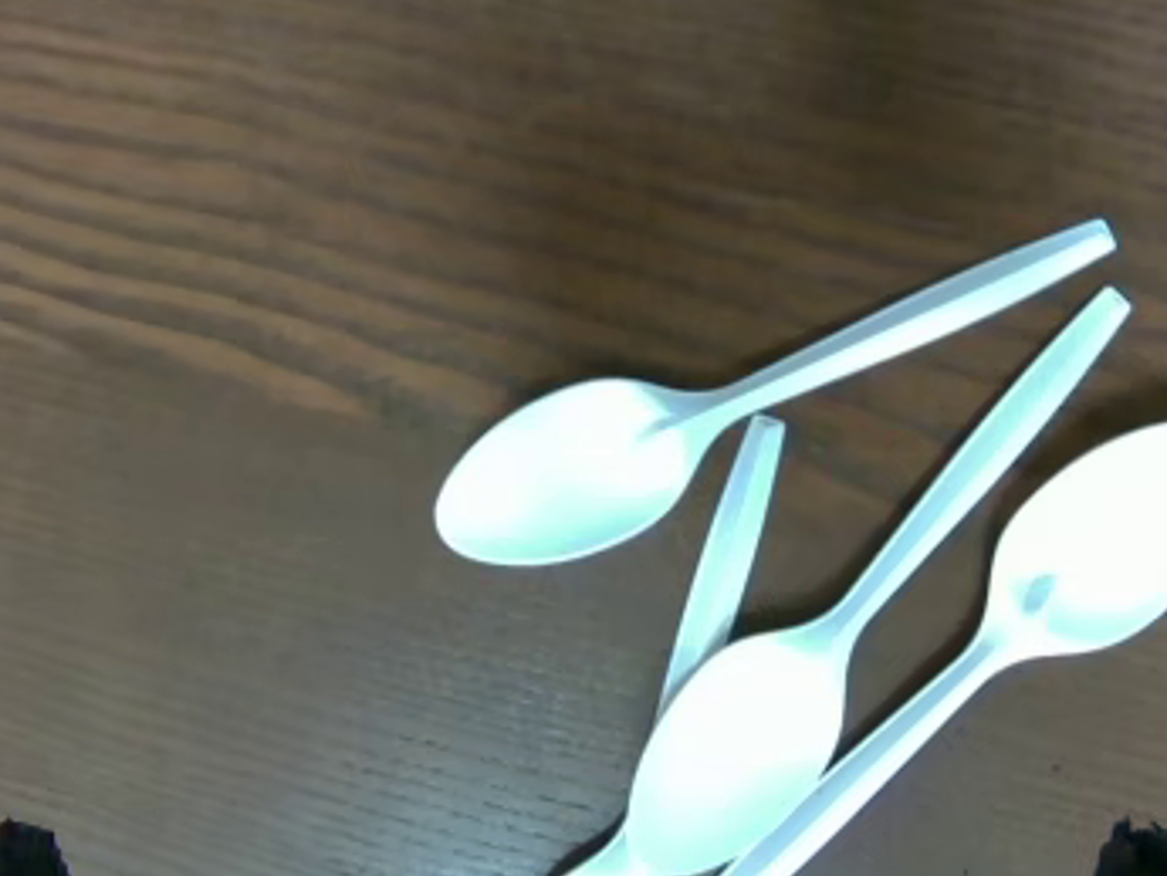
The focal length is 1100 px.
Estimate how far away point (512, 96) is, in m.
0.265
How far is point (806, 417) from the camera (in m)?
0.256
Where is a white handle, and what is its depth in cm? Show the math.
Pixel: (1040, 394)
Opposite edges: (839, 629), (1120, 295)
Size in the image = sqrt((1120 - 839)^2 + (629 - 295)^2) = 436 px
Physical size: about 10.0 cm
Depth = focal length * physical size / size in the image = 1100 * 10.0 / 436 = 25.2 cm
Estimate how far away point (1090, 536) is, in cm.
24.0
